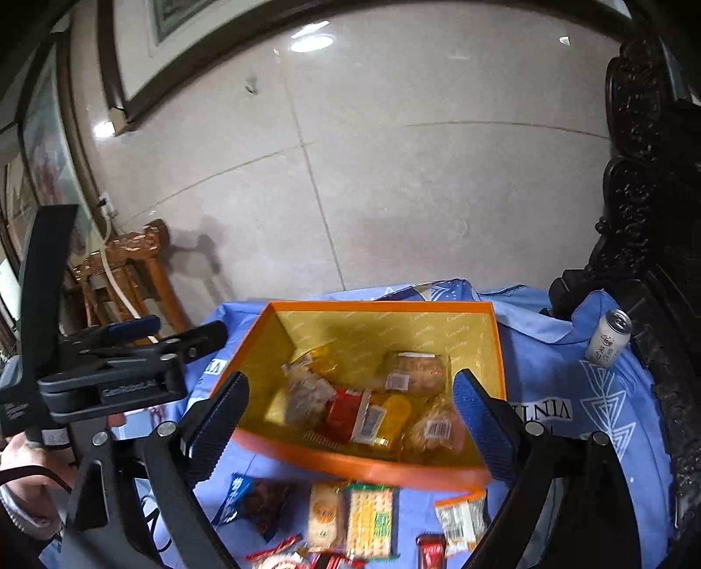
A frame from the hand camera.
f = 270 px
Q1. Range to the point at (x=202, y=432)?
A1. The depth of the point at (x=202, y=432) is 6.9 centimetres.

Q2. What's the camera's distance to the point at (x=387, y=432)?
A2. The distance from the camera to the point at (x=387, y=432) is 28.7 centimetres.

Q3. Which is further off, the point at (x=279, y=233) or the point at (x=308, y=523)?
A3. Between the point at (x=279, y=233) and the point at (x=308, y=523), the greater distance from the camera belongs to the point at (x=279, y=233).

